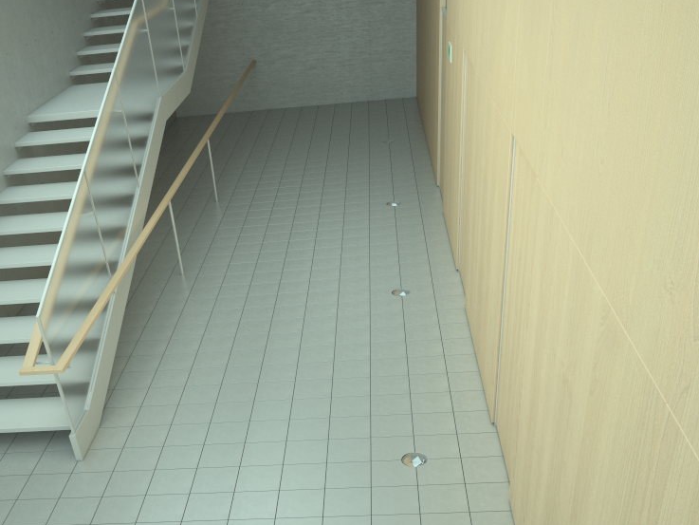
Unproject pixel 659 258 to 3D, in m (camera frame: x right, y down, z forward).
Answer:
(0.90, 0.00, 2.53)

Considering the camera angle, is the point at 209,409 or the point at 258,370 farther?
the point at 258,370

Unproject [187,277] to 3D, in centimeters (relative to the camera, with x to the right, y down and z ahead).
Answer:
(-182, 16, 943)

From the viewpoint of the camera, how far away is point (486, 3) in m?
6.69

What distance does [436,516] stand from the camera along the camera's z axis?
509 centimetres

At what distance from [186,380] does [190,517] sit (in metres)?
2.05

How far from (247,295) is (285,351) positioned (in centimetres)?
147

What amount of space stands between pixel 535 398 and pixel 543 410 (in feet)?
0.79

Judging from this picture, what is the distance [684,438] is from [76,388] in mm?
4948

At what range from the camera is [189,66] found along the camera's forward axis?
11.5 meters

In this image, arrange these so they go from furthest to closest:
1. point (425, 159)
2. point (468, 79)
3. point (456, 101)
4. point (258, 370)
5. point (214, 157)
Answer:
point (214, 157) → point (425, 159) → point (456, 101) → point (468, 79) → point (258, 370)

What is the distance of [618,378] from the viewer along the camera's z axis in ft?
9.39

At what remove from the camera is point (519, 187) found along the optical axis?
207 inches

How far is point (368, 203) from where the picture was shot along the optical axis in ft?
37.5

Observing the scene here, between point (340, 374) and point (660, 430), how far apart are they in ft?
15.6

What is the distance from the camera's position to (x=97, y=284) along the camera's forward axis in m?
6.93

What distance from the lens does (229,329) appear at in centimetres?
805

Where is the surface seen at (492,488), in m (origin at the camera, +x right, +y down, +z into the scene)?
(0.99, 1.47, 5.36)

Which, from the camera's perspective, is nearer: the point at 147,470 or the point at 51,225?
the point at 147,470

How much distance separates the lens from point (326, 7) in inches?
666

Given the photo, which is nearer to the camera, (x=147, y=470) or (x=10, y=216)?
(x=147, y=470)

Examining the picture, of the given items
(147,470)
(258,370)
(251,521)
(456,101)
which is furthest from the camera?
(456,101)

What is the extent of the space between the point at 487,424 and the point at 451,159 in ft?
13.4
